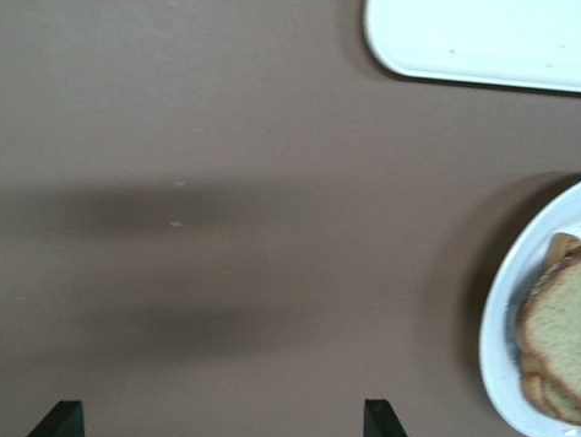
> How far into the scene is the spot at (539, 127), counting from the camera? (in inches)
Estimated at 14.0 in.
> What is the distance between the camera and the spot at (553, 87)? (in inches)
It's 13.3 in away.
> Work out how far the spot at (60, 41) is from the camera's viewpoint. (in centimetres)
About 24.6 cm.
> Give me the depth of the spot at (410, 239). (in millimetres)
Roughly 340 mm from the viewpoint.
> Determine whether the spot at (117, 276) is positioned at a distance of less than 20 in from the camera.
Yes.
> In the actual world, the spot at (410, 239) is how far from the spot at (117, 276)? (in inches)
~7.8 in
